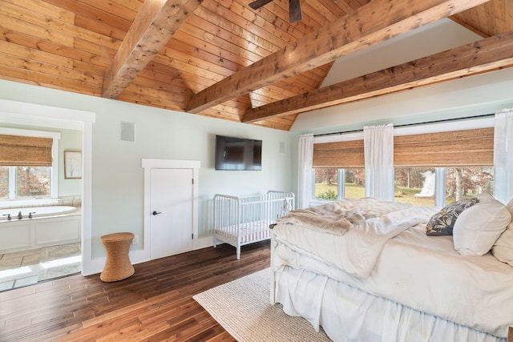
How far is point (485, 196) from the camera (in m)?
1.974
